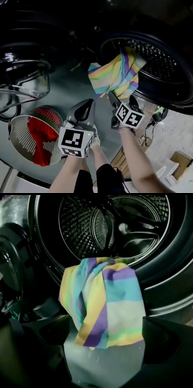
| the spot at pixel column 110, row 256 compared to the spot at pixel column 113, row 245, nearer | the spot at pixel column 113, row 245 |
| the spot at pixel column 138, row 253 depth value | 0.358 meters |
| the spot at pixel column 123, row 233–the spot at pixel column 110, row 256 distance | 0.217 meters |
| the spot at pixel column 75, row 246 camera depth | 0.343 meters |
